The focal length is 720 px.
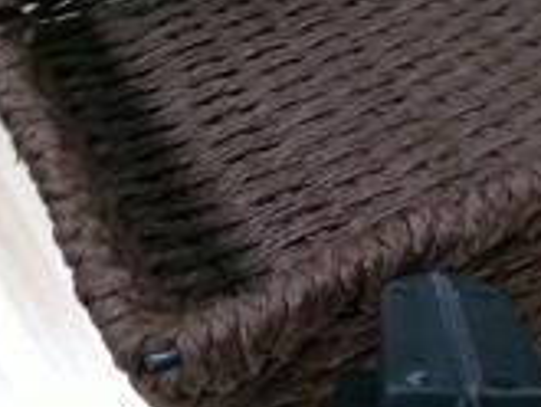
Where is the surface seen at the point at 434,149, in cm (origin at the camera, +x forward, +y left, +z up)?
(25.9, -6.0, 2.0)

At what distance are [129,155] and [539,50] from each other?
0.167m

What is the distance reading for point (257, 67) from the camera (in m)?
0.304

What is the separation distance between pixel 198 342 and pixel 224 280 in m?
0.137

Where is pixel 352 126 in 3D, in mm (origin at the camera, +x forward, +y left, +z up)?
(273, -32, 29)

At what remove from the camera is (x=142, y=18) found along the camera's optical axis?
0.337 metres

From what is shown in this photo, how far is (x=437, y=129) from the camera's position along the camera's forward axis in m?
0.265

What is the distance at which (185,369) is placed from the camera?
9.9 centimetres

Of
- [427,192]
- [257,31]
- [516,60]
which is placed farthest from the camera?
[257,31]

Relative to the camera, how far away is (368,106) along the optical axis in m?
0.279

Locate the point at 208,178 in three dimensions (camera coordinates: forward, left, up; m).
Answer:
(0.268, 0.022, 0.008)

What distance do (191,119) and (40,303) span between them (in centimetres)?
9.0

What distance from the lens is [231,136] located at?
0.918 ft

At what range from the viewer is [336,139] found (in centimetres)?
27.0

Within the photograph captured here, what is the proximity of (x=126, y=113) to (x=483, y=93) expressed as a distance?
0.141m

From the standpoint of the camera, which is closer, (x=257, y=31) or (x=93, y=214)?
(x=93, y=214)

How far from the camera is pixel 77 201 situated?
0.444 feet

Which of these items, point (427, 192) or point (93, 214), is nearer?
point (93, 214)

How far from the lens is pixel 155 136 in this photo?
0.286m

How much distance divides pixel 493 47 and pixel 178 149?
133 mm

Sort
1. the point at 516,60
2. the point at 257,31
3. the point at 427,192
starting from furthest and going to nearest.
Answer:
the point at 257,31, the point at 516,60, the point at 427,192

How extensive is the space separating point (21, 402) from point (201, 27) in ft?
0.575

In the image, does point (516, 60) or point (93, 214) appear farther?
point (516, 60)
